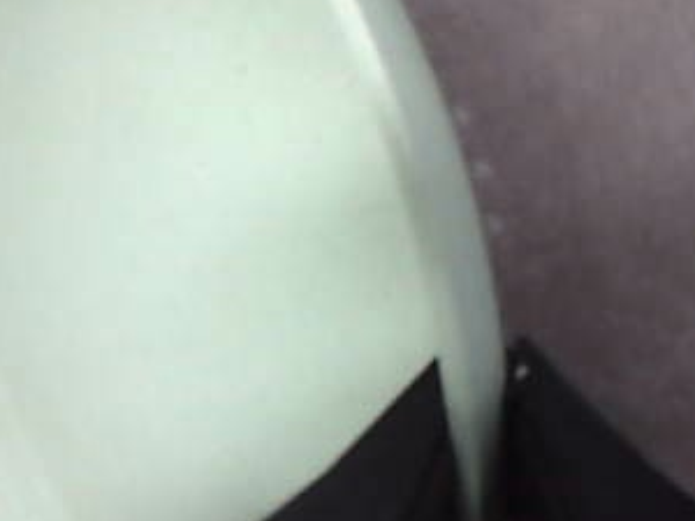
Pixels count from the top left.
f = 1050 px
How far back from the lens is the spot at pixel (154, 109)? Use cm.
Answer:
Around 17.3 centimetres
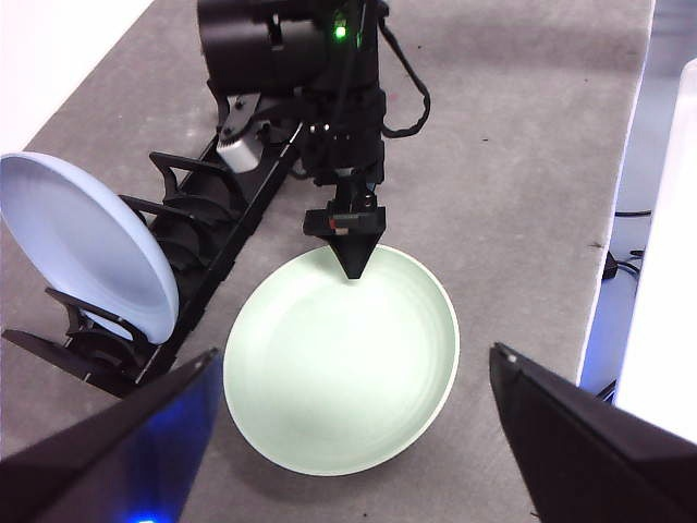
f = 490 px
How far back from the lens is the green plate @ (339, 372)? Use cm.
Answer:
Around 42.0 centimetres
